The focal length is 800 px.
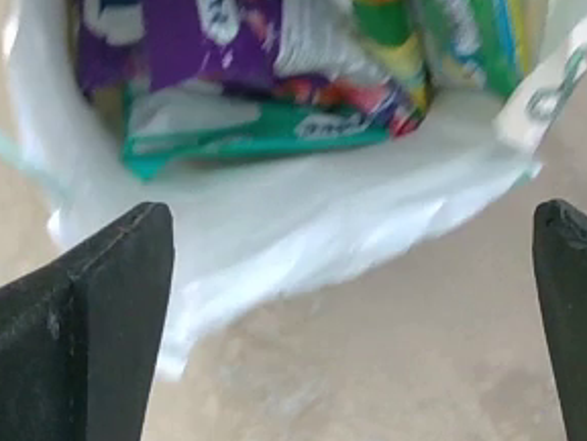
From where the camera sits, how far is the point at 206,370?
0.444 meters

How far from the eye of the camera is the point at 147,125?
13.44 inches

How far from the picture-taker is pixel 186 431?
0.442 metres

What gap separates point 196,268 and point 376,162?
0.095 meters

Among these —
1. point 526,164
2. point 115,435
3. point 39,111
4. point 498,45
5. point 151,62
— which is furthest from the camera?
point 151,62

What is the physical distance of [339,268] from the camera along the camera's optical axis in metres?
0.236

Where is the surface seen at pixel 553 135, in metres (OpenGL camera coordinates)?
(0.167, 0.054, -0.501)

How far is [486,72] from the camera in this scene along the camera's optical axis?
27.9cm

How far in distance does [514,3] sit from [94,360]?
0.206 m

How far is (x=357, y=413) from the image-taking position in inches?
18.54

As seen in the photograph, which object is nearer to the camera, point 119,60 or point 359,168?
point 359,168

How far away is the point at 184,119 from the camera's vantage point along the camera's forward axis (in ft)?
1.126

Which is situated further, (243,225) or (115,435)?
(243,225)

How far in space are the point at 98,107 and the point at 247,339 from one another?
162 mm

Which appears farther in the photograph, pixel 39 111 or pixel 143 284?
pixel 39 111

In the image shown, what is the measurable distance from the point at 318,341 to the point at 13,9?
30.6cm

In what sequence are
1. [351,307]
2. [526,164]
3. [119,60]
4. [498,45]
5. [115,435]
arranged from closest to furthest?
[115,435] → [526,164] → [498,45] → [119,60] → [351,307]

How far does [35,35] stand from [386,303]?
0.999 ft

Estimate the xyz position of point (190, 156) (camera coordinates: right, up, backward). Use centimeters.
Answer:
(-4.4, 2.8, -34.9)

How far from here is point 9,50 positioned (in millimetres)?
191

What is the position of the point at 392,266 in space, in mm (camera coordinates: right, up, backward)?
(58, -26, -473)

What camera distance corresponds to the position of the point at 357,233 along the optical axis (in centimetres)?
24.0

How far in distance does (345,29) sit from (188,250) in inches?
4.97
